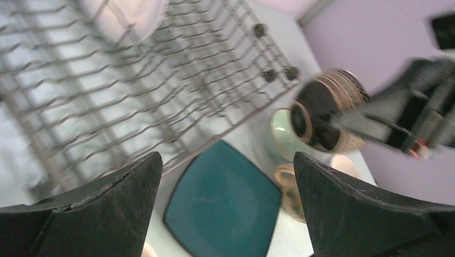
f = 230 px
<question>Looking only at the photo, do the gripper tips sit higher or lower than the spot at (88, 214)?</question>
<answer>Higher.</answer>
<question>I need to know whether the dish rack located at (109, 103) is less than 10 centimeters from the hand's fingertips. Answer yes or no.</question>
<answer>No.</answer>
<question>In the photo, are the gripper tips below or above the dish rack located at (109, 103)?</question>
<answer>Below.</answer>
